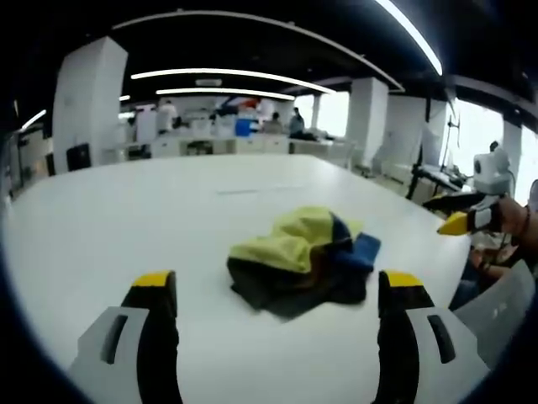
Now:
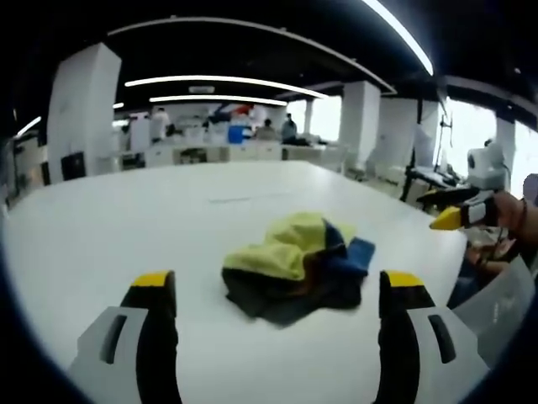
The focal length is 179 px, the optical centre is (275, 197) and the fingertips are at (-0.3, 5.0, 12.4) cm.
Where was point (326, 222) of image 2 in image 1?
[334, 216]
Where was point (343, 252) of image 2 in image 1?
[349, 246]
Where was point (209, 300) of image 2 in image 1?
[214, 291]
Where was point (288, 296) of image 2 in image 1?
[294, 289]
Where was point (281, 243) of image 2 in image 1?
[288, 235]
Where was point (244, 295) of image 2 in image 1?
[249, 286]
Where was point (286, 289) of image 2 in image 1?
[293, 282]
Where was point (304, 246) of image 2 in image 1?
[311, 238]
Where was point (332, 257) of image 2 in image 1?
[339, 250]
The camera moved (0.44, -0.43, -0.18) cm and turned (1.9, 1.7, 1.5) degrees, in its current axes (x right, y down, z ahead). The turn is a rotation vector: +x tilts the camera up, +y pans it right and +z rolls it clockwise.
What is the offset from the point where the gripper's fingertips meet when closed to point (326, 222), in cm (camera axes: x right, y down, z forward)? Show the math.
In image 1: (334, 216)
Lens distortion: small
With the camera's turn undone = (334, 216) rotated by (-1.9, -1.7, -1.5) degrees = (329, 220)
Disparity in x = 329 - 326 = 3 px, too small to triangulate
Estimated depth ≈ 32.6 cm
Right of the camera ≈ 9.6 cm
Down from the camera ≈ 4.7 cm
Offset = (right, down, depth) - fingertips = (9.6, 4.7, 32.6) - (-0.3, 5.0, 12.4) = (9.9, -0.3, 20.2) cm
Between the fingers? no
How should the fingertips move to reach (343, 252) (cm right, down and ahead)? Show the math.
In image 1: (349, 246)
Lens distortion: small
With the camera's turn undone = (349, 246) rotated by (-1.9, -1.7, -1.5) degrees = (345, 250)
Disparity in x = 345 - 343 = 2 px, too small to triangulate
Estimated depth ≈ 27.1 cm
Right of the camera ≈ 11.2 cm
Down from the camera ≈ 9.0 cm
Offset = (right, down, depth) - fingertips = (11.2, 9.0, 27.1) - (-0.3, 5.0, 12.4) = (11.5, 4.0, 14.7) cm
Between the fingers? no
